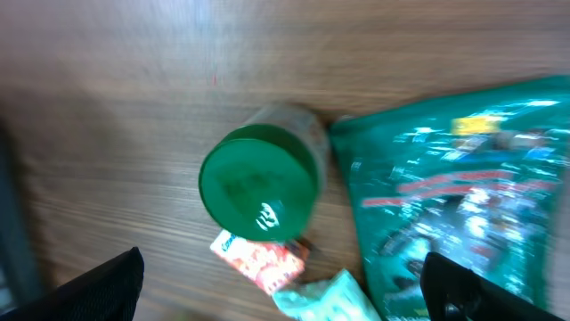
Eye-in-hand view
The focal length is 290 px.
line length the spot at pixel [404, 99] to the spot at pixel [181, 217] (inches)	9.1
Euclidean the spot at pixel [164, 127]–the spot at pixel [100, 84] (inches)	2.7
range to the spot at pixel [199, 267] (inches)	12.4
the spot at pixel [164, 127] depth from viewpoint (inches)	10.1
